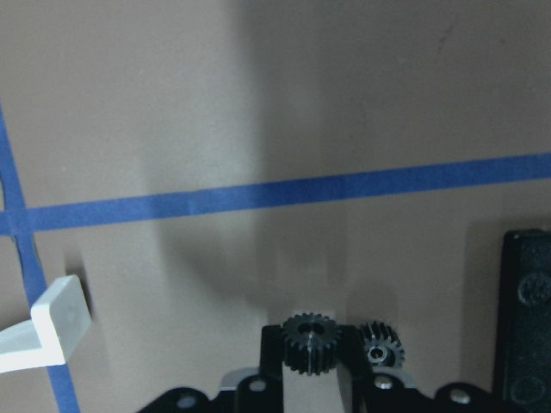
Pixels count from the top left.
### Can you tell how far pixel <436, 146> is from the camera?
about 0.151 metres

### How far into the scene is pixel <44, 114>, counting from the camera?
about 0.150 metres

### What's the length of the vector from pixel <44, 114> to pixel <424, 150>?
about 0.144 metres

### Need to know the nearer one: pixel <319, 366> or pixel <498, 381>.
pixel <319, 366>

